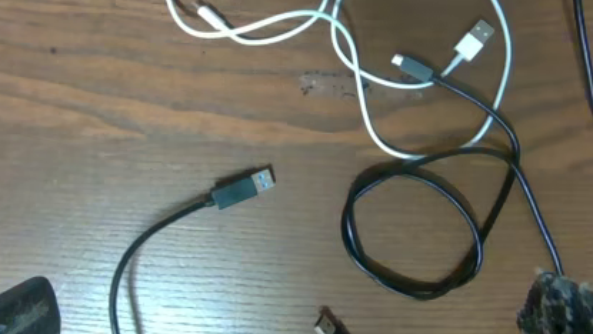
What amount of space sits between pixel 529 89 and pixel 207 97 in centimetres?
21.4

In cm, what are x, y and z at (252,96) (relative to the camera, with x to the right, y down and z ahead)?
(-2.9, -4.6, 30.3)

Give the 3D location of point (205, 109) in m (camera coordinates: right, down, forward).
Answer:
(-0.060, -0.038, 0.301)

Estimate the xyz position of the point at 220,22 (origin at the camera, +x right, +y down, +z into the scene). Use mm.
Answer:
(-49, -94, 299)

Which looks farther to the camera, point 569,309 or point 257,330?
point 257,330

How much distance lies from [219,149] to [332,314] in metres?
0.132

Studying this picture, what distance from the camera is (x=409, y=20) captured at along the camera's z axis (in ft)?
1.007

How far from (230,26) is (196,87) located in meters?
0.046

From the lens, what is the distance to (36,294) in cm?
9.0

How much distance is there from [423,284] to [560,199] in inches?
4.27

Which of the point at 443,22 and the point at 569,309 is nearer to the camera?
the point at 569,309

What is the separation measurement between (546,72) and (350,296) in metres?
0.198

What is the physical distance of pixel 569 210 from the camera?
12.37 inches

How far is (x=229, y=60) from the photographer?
0.989ft

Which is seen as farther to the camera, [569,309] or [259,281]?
[259,281]

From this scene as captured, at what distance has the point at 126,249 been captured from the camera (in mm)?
300

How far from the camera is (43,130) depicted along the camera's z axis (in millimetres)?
296

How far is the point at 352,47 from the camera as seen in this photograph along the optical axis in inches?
11.86

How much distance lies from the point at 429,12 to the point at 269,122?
12.9 centimetres

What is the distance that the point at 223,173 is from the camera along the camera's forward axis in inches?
11.91

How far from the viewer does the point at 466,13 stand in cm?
30.9
